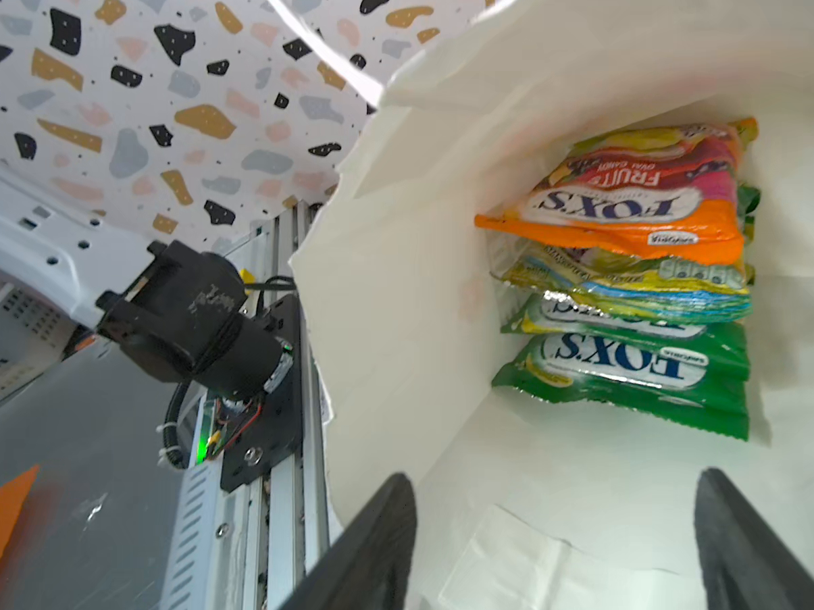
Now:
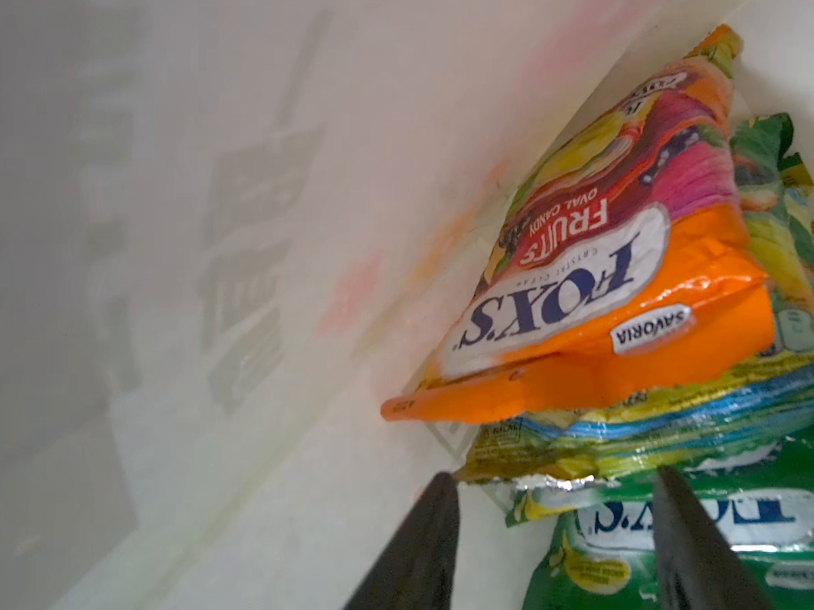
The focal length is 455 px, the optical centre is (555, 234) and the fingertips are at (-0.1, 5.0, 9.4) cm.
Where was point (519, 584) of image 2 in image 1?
[493, 367]
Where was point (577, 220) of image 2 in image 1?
[637, 175]
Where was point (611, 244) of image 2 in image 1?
[657, 196]
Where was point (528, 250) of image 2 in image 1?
[594, 177]
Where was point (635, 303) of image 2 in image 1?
[671, 224]
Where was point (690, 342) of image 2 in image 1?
[688, 254]
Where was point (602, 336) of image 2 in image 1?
[643, 234]
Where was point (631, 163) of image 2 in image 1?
[681, 162]
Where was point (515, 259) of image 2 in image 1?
[582, 179]
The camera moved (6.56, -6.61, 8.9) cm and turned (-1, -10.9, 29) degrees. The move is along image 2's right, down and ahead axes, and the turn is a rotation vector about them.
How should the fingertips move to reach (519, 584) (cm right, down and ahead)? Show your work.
In image 1: (493, 367)
Lens distortion: small
Without the rotation = (493, 367) rotated by (1, 10.9, -29) degrees = (647, 351)
Parallax in y = 351 - 584 = -233 px
Pixels from centre = 351 - 234 = 117 px
Depth = (focal length * move down - pixels from centre * move ahead) / parallax = (455 * (-6.61) - 117 * 8.9) / (-233) = (-3007.55 - 1041.3) / (-233) = -4048.85 / (-233) = 17.4 cm
Right of the camera ~ -1.4 cm
Down from the camera ~ 12.6 cm
Offset = (right, down, depth) - fingertips = (-1.4, 12.6, 17.4) - (-0.1, 5.0, 9.4) = (-1.3, 7.6, 8.0) cm
Between the fingers? no
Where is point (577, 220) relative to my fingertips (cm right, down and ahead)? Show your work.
In image 1: (637, 175)
Lens distortion: small
Without the rotation = (637, 175) rotated by (1, 10.9, -29) degrees = (683, 108)
Parallax in y = 108 - 220 = -112 px
Pixels from centre = 108 - 234 = -126 px
Depth = (focal length * move down - pixels from centre * move ahead) / parallax = (455 * (-6.61) - (-126) * 8.9) / (-112) = (-3007.55 - (-1121.4)) / (-112) = -1886.15 / (-112) = 16.8 cm
Right of the camera = (x - centre x) * depth / focal length = (577 - 555) * 16.8 / 455 = 0.8 cm
Down from the camera = (y - centre y) * depth / focal length = (220 - 234) * 16.8 / 455 = -0.5 cm
Offset = (right, down, depth) - fingertips = (0.8, -0.5, 16.8) - (-0.1, 5.0, 9.4) = (0.9, -5.5, 7.4) cm
Between the fingers? no
